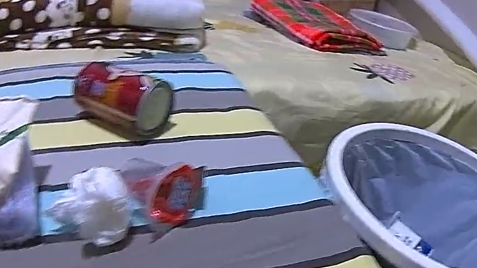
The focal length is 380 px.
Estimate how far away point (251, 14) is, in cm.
106.9
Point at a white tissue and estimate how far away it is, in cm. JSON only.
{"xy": [96, 204], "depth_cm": 20.0}
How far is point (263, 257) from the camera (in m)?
0.233
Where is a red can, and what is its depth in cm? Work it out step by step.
Pixel: (131, 100)
Endpoints: (112, 123), (132, 71)
Apparent size = √((132 - 112)² + (123 - 71)²) = 56 px
True size ≈ 4.7 cm
Depth = focal length × true size / apparent size = 380 × 4.7 / 56 = 31.9 cm
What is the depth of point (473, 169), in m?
0.386
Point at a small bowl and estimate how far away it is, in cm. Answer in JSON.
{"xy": [398, 35], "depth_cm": 105.8}
